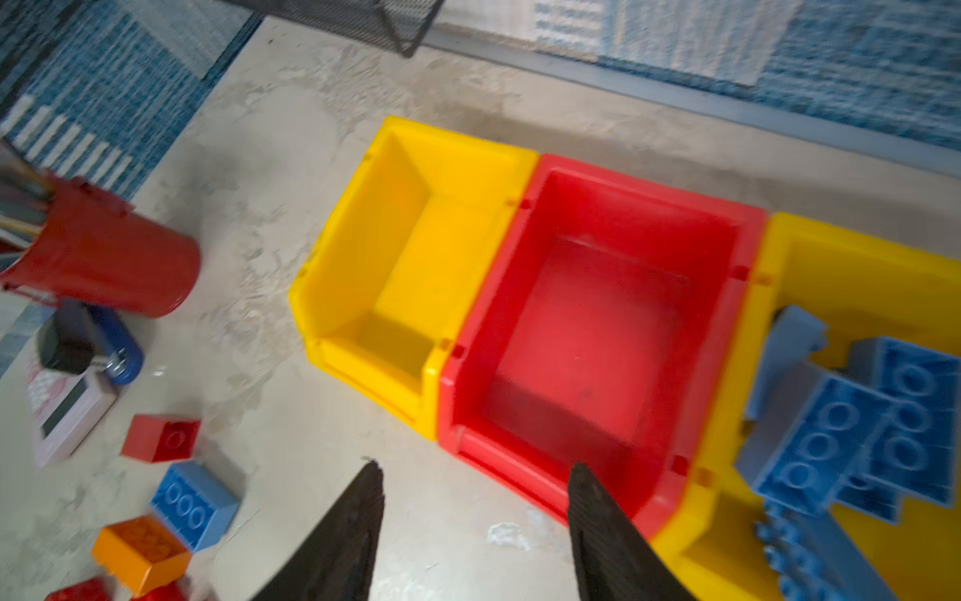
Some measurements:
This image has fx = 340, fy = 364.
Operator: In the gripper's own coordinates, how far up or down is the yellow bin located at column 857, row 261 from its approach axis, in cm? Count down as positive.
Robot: -3.3
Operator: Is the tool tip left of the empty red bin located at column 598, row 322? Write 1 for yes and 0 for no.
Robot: 1
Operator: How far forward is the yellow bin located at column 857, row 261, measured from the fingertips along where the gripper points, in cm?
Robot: 8.5
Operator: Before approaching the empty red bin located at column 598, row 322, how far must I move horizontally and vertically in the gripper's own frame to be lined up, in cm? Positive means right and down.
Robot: [8.9, 3.7]
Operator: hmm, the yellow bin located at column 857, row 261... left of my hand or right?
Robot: right
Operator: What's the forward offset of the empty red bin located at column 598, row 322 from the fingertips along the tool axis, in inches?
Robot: 6.0
